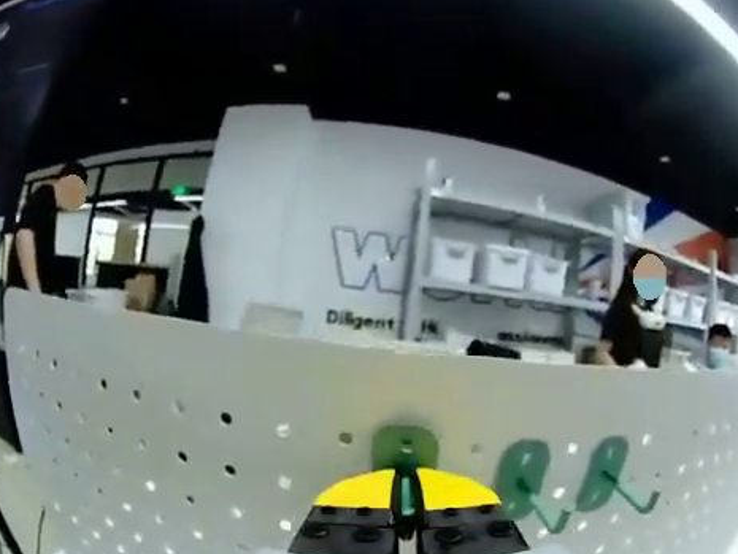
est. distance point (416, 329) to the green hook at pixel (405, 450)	207 centimeters
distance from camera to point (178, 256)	232 centimeters
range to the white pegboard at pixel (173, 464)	12 centimeters
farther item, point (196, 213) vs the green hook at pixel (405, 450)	Point (196, 213)
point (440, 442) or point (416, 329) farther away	Point (416, 329)
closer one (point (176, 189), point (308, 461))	Point (308, 461)
